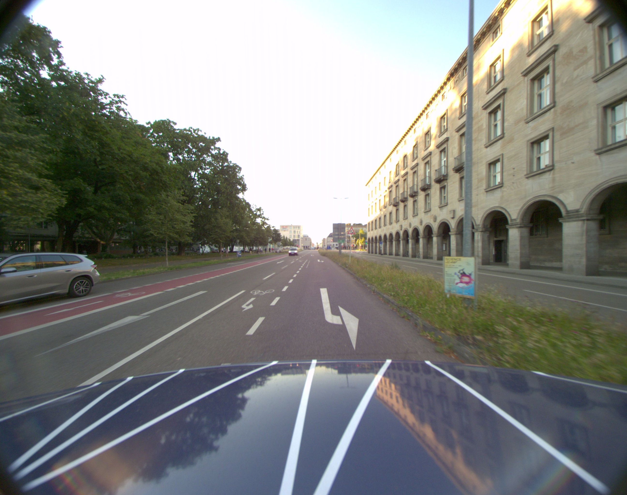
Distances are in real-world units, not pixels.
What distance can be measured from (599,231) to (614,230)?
0.89m

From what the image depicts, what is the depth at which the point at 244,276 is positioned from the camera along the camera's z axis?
44.9 ft

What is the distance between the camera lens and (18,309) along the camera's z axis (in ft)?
22.2

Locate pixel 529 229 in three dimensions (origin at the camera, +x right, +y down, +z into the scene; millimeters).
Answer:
(18226, -1686, 18686)

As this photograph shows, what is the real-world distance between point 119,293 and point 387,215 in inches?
1741

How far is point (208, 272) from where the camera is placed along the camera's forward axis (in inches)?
655

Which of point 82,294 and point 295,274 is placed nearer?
point 82,294

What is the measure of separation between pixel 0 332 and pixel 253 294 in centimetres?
564

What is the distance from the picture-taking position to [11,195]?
7.99 metres

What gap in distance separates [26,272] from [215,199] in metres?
24.0

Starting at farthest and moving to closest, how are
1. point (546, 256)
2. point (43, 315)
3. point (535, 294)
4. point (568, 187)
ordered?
1. point (546, 256)
2. point (568, 187)
3. point (535, 294)
4. point (43, 315)

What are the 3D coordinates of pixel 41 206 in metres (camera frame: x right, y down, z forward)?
(-10.64, -1.68, 8.56)

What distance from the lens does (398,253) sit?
135ft

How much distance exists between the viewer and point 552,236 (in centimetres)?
1693

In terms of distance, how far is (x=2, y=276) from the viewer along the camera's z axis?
5812 millimetres

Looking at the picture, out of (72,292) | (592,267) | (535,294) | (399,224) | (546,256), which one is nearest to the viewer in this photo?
(72,292)

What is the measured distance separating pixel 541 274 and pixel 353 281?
40.9ft

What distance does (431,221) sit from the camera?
2810cm

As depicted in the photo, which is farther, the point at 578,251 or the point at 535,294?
the point at 578,251

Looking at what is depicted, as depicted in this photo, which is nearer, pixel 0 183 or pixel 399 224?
pixel 0 183

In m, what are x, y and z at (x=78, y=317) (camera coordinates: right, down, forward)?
(-6.14, 1.76, 5.73)

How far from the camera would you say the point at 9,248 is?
4330 centimetres

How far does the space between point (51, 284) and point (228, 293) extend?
17.1 feet
